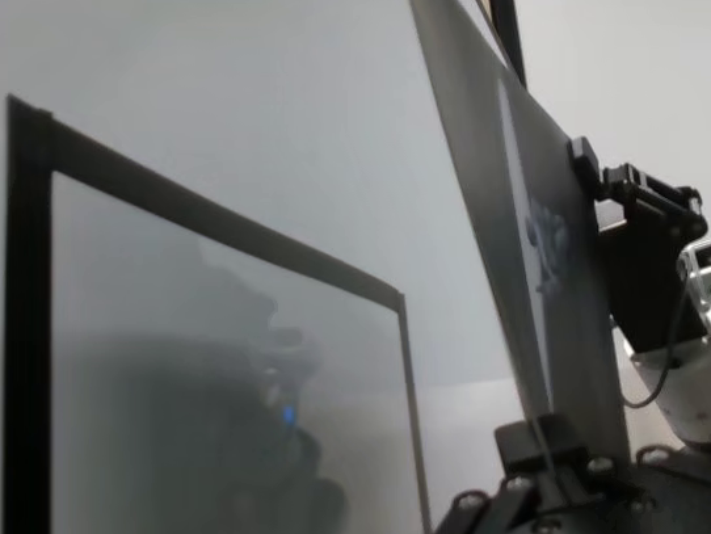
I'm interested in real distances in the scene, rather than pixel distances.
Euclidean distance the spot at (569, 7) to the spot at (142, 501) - 166.0 cm.
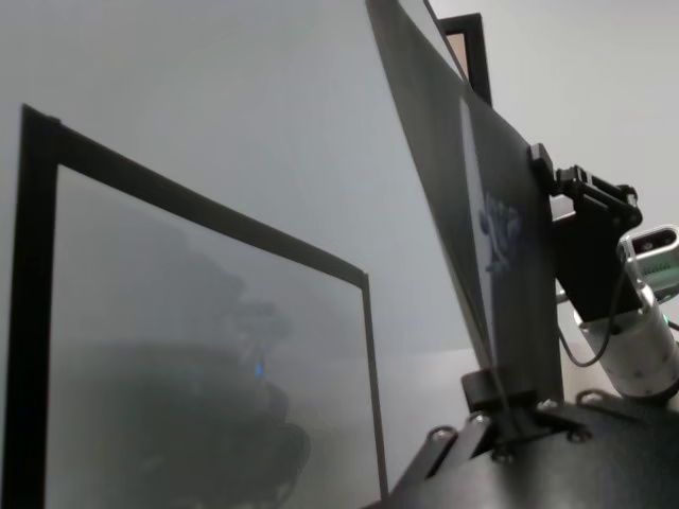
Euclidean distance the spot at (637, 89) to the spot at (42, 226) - 156.3 cm.
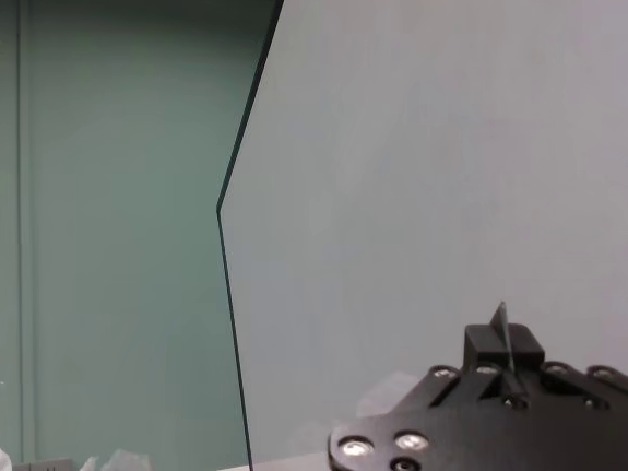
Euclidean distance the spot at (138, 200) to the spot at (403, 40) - 142.2 cm.
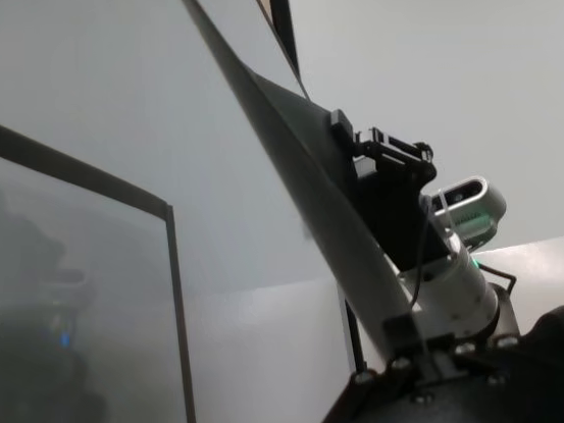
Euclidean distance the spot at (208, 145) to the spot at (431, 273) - 25.6 cm.
